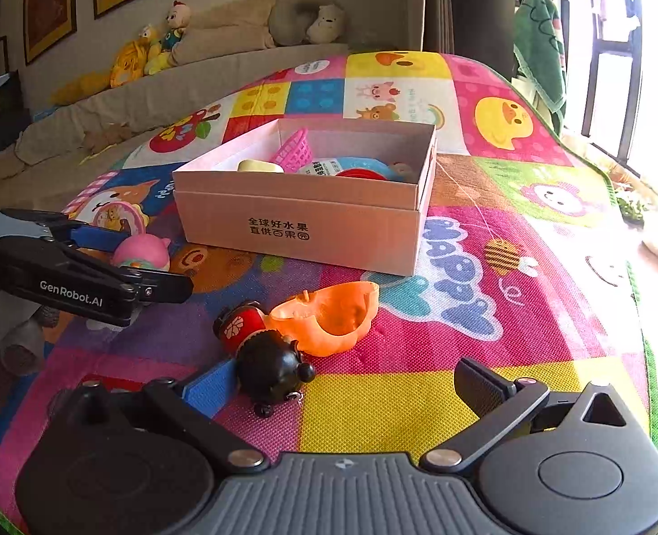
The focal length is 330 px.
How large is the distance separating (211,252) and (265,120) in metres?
0.35

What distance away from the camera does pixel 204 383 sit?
10.2 cm

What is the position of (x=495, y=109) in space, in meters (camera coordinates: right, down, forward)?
(0.297, -0.290, 0.507)

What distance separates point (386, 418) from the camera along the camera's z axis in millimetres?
145

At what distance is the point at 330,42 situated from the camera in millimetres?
1137

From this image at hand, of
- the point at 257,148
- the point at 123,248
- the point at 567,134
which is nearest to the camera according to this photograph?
the point at 123,248

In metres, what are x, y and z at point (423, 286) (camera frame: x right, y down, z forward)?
(0.064, 0.013, 0.223)

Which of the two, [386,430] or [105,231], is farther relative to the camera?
[105,231]

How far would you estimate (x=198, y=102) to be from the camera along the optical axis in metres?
1.24

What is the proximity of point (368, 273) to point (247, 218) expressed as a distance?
0.325ft

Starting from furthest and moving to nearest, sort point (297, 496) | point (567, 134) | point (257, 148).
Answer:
point (567, 134) > point (257, 148) > point (297, 496)

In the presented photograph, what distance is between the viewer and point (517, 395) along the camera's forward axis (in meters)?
0.08

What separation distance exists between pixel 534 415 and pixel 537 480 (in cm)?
3.3

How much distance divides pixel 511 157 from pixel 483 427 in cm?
52.4

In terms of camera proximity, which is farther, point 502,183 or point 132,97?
point 132,97

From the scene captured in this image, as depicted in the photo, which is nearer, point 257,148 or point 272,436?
point 272,436

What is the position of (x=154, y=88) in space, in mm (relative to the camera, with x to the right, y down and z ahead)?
(-811, -828, 1235)

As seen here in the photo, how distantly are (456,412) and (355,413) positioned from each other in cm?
4.9

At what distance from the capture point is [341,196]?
21.3 cm

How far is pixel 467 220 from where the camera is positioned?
0.29 m

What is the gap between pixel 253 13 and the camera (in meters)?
1.11

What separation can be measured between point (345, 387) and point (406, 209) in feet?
0.37

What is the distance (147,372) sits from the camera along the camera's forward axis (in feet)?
0.57
